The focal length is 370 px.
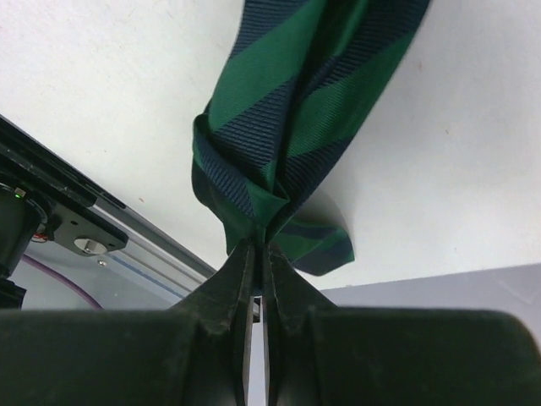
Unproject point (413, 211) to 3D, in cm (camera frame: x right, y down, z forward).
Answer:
(9.9, 0.6, 25.6)

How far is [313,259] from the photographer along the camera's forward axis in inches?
11.31

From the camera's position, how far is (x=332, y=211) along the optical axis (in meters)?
0.27

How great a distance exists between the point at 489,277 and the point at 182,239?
0.919 ft

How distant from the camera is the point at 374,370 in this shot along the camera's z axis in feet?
0.10

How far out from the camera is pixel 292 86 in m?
0.12

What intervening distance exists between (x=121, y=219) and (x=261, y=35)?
246 millimetres

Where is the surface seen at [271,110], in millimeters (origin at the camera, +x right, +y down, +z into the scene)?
(0, -30, 119)

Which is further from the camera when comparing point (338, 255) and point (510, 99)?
point (338, 255)

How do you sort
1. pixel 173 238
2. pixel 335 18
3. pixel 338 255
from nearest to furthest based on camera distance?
pixel 335 18, pixel 338 255, pixel 173 238

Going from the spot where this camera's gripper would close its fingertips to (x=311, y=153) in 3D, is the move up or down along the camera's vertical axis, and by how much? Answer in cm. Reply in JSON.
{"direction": "up", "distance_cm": 3.4}

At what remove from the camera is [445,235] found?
0.28m

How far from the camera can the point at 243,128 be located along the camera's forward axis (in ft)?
0.41

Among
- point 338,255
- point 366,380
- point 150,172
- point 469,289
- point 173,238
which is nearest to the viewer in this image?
point 366,380

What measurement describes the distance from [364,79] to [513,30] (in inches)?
3.13

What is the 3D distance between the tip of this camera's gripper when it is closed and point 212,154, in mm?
43

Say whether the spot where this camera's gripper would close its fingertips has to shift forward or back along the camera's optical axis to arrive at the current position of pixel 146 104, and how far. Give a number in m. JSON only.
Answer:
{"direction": "forward", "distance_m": 0.052}

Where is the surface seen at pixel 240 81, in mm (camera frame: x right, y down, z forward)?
(-10, -41, 124)

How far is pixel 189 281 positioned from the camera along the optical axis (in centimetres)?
41.0

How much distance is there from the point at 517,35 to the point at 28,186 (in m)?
0.31

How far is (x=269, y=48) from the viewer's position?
0.12m

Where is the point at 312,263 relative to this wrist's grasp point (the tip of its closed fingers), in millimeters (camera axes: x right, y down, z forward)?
(38, 30, 141)

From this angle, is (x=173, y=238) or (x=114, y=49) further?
(x=173, y=238)

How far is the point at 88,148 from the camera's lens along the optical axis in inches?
9.34

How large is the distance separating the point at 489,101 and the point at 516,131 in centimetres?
2.7

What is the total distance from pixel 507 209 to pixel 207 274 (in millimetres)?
278

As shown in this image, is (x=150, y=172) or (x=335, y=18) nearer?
(x=335, y=18)
